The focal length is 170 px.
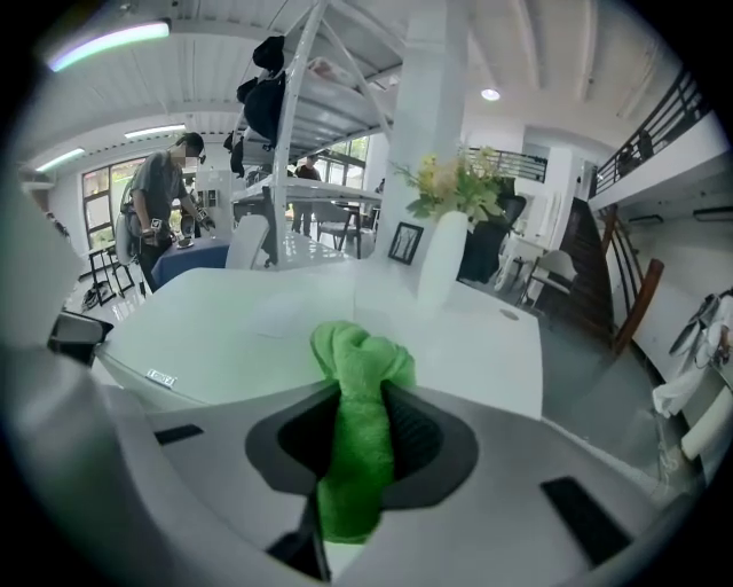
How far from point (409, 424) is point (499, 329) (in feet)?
1.186

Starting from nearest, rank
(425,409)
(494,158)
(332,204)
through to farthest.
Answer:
(425,409)
(494,158)
(332,204)

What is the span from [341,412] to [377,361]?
0.036m

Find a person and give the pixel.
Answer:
[159, 195]

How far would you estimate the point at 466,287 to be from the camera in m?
0.534

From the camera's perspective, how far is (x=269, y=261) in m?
0.571

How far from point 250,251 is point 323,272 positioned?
0.951 feet

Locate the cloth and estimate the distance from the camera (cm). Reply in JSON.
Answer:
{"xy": [357, 389], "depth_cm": 8.9}

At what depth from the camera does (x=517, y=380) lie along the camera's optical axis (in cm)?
19.5

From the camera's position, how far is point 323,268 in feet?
1.640

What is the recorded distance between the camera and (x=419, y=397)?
0.253 feet

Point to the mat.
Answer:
[282, 319]

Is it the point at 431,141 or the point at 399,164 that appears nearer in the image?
the point at 431,141

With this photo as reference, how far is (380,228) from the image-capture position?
0.751 metres

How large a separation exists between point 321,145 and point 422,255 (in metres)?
1.229

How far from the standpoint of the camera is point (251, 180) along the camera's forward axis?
3.774 ft

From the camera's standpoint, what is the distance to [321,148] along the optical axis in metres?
1.097

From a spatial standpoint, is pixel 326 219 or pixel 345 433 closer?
pixel 345 433

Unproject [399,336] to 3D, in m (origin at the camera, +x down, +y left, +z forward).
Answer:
(0.066, -0.047, 0.268)

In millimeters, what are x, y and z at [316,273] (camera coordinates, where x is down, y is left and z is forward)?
(-60, 146, 462)
